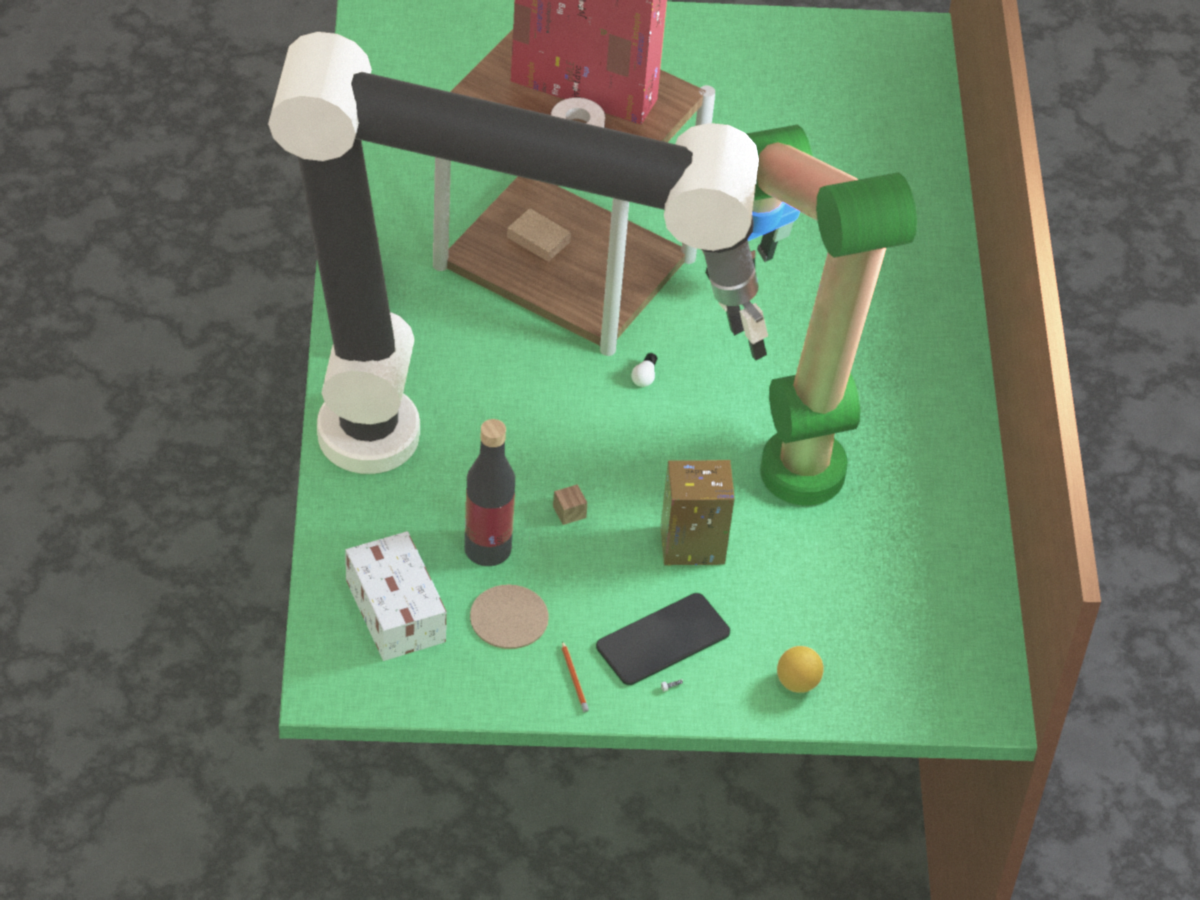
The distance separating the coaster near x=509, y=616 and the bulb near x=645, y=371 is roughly 0.4 m.
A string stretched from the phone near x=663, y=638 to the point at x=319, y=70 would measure 0.8 m.
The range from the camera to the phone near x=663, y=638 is 3.7 m.
